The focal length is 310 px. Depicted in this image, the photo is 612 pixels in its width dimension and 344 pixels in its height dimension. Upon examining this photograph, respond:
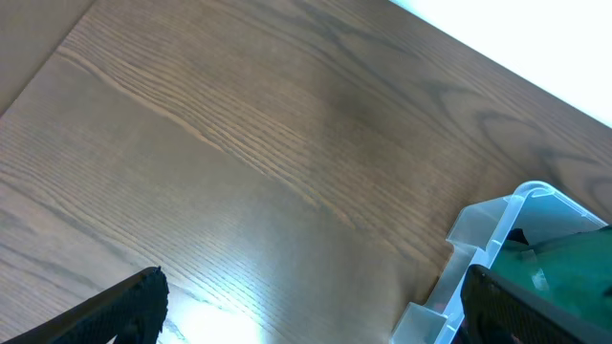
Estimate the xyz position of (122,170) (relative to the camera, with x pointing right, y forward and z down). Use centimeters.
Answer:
(-26.0, 43.7, -0.3)

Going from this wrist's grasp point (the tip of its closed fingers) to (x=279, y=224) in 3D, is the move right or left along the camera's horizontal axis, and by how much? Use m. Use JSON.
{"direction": "left", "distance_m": 0.037}

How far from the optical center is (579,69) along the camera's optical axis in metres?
0.442

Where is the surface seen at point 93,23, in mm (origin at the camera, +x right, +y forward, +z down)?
(-321, 462, -225)

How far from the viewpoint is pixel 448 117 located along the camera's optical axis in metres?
0.491

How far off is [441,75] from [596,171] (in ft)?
0.974

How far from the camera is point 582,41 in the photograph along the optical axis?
1.326 ft

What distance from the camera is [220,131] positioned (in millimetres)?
456

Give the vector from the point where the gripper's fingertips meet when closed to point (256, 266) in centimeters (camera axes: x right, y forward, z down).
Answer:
(-6.9, 34.0, 9.8)

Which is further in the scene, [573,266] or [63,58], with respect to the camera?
[63,58]

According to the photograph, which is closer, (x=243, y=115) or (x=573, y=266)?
(x=573, y=266)

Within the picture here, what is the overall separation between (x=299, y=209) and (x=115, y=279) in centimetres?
26.8

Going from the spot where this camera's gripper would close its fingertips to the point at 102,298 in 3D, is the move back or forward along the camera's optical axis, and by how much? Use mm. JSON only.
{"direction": "back", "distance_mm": 22}

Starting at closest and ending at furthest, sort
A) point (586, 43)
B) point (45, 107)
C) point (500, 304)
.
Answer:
1. point (500, 304)
2. point (586, 43)
3. point (45, 107)

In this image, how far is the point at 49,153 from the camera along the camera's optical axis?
43.2 cm

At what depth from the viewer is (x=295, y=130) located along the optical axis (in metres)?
0.466

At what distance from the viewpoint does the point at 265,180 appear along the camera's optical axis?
17.81 inches

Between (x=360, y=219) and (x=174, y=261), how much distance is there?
26.9 cm

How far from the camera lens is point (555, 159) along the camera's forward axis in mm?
497

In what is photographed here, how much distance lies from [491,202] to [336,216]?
209mm

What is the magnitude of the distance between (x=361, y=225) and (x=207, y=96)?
0.980 feet

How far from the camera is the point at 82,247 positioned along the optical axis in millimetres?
419

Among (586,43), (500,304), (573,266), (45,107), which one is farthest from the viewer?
(45,107)

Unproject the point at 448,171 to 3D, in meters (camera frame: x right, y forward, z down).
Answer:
(0.220, 0.479, -0.001)

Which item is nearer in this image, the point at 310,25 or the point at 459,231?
the point at 459,231

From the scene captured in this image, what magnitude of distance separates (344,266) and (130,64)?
43.4 centimetres

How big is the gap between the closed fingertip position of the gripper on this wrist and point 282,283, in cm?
36.3
